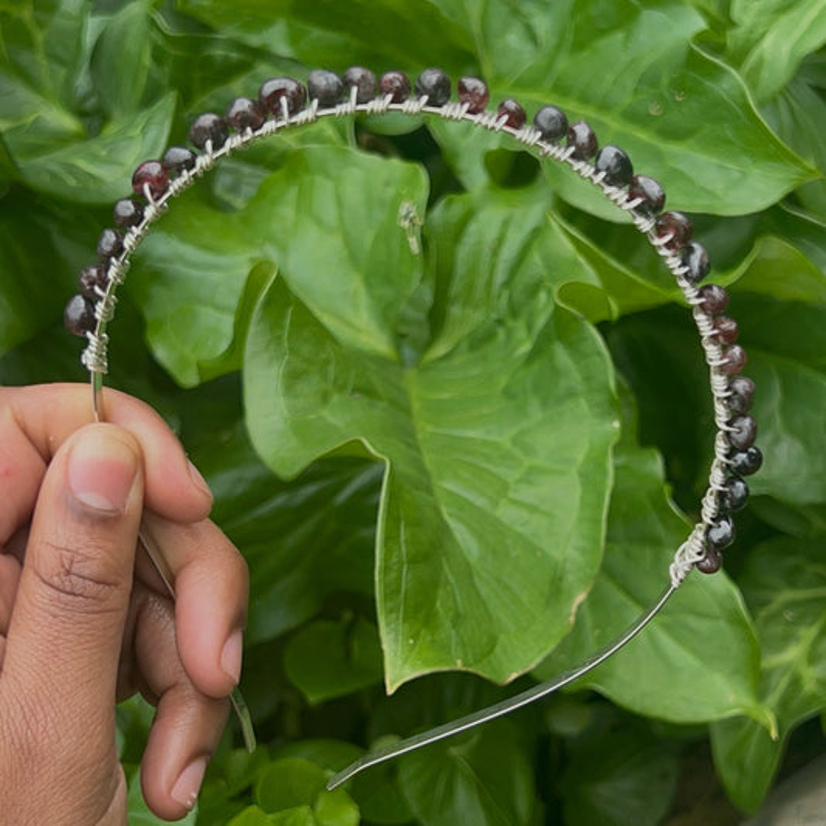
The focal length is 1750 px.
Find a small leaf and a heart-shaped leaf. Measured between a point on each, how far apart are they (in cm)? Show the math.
Small leaf: pixel (679, 636), depth ≈ 39.4 cm
Heart-shaped leaf: pixel (440, 413), depth ≈ 39.1 cm
Gap across the image ≈ 7.3 cm
Depth gap = 39.4 - 39.1 = 0.3 cm
Total distance = √(gap across the image² + depth gap²) = √(7.3² + 0.3²) = 7.3 cm
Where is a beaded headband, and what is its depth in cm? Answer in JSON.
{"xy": [535, 135], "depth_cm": 38.0}
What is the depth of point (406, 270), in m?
0.405
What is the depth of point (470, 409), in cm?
38.9
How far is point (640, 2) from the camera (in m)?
0.400
